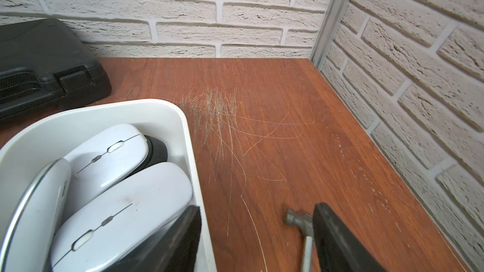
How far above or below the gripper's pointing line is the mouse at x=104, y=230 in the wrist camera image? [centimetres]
6.2 cm down

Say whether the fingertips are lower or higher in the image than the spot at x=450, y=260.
higher

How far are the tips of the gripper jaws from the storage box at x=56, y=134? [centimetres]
25.2 cm

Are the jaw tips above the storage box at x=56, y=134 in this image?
nope

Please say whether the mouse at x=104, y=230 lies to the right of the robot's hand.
nope

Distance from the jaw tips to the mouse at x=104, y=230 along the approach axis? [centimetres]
3.1 cm

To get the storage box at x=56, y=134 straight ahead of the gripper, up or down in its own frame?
down

